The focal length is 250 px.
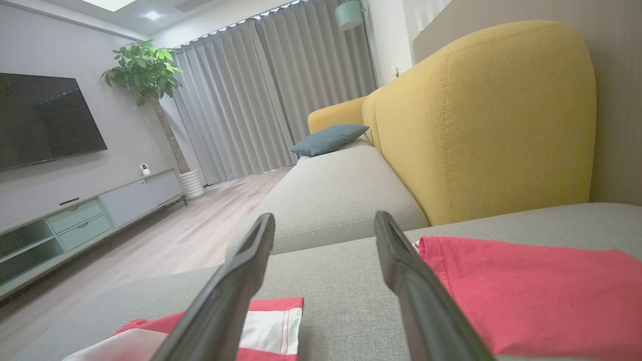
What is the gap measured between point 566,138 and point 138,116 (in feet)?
12.73

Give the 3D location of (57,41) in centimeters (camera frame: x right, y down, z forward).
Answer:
(-256.8, -155.0, 223.7)

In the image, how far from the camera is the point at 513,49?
413 mm

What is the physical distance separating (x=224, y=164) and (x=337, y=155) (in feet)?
10.14

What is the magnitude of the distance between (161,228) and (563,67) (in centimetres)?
279.8

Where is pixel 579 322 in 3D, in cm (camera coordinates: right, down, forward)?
(18.8, 8.9, 16.9)

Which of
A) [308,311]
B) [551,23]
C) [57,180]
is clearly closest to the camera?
[308,311]

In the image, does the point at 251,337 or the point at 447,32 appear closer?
the point at 251,337

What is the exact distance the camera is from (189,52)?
11.463 feet

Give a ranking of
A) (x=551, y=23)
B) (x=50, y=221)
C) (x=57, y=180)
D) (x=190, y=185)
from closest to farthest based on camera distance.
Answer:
(x=551, y=23) → (x=50, y=221) → (x=57, y=180) → (x=190, y=185)

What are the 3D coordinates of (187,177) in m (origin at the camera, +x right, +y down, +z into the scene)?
(-1.787, -0.303, 3.290)

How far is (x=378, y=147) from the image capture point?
1596 millimetres

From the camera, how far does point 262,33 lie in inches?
132.64

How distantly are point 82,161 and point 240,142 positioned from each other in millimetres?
1990

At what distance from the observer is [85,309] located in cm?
48.1

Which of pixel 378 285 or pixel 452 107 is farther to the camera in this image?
pixel 452 107

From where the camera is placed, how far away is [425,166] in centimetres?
57.3

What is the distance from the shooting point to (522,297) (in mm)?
199

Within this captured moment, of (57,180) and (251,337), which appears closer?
(251,337)

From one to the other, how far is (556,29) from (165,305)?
81.6 cm

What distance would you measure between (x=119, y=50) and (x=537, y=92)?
12.909 feet

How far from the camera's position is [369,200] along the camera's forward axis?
658mm

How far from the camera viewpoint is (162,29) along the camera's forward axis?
3.35 meters
